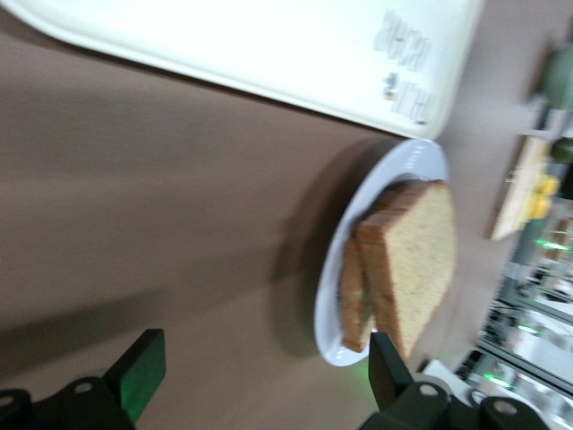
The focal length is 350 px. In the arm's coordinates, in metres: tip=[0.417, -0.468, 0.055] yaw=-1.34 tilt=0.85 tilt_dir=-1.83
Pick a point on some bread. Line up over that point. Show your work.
Bread: at (417, 259)
Spot straight below the gripper: (194, 292)
Error right in the image ≈ 0.153 m
Error up in the image ≈ -0.019 m (measured in the arm's xy plane; from this camera angle, the point appears above the landing spot)
Image right, in the arm's axes = (cos(yaw), sin(yaw)) = (cos(-1.34), sin(-1.34)) = (0.229, -0.973)
Image up, in the arm's axes = (-sin(yaw), cos(yaw)) = (0.973, 0.229)
Move = error right * image right + error up * image up = 0.153 * (0.229, -0.973) + (-0.019) * (0.973, 0.229) = (0.017, -0.153) m
Goal = tip + move = (0.417, -0.468) + (0.017, -0.153) = (0.434, -0.621) m
Distance to move = sqrt(0.017^2 + (-0.153)^2) = 0.154 m
Lined up before moving (within 0.02 m)? 0.154 >= 0.02, so no
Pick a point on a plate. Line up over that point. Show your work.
Plate: at (333, 296)
Spot straight below the gripper: (194, 292)
Error right in the image ≈ 0.100 m
Error up in the image ≈ -0.046 m
Image right, in the arm's axes = (cos(yaw), sin(yaw)) = (cos(-1.34), sin(-1.34)) = (0.229, -0.973)
Image up, in the arm's axes = (-sin(yaw), cos(yaw)) = (0.973, 0.229)
Move = error right * image right + error up * image up = 0.100 * (0.229, -0.973) + (-0.046) * (0.973, 0.229) = (-0.022, -0.108) m
Goal = tip + move = (0.417, -0.468) + (-0.022, -0.108) = (0.395, -0.576) m
Distance to move = sqrt((-0.022)^2 + (-0.108)^2) = 0.110 m
Lined up before moving (within 0.02 m)? 0.110 >= 0.02, so no
